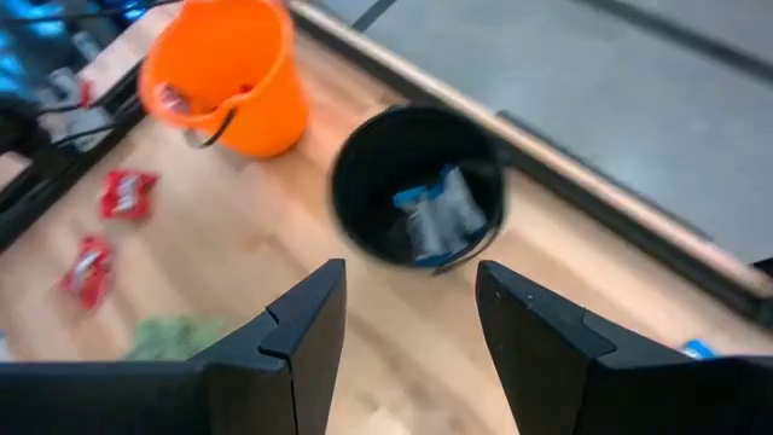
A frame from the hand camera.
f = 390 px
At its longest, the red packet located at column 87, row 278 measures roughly 7 cm.
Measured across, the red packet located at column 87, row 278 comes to 4 cm.
